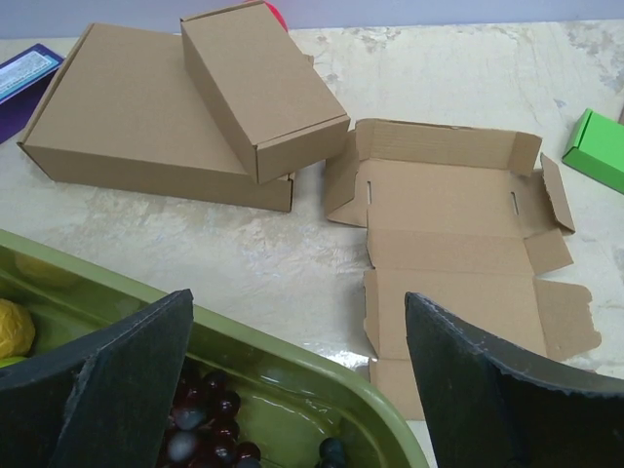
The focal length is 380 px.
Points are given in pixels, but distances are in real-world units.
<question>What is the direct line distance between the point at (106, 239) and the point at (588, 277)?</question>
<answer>51.7 centimetres</answer>
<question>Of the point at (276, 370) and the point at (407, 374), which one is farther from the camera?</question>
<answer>the point at (407, 374)</answer>
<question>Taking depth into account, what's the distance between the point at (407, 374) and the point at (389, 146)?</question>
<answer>25.4 centimetres</answer>
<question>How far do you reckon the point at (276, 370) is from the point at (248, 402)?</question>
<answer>10.5 centimetres</answer>
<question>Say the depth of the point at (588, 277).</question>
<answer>41.6 centimetres</answer>
